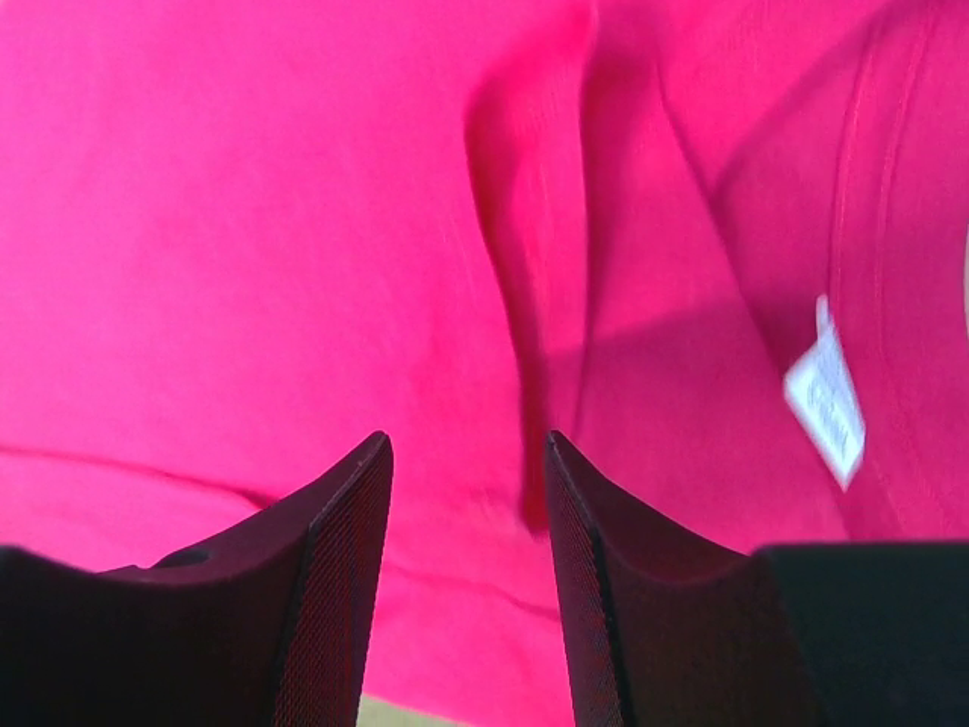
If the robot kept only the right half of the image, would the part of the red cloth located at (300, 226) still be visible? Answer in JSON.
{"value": "no"}

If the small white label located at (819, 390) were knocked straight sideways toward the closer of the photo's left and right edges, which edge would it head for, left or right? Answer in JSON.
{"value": "right"}

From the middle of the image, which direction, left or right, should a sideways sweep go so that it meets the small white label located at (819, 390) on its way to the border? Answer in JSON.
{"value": "right"}

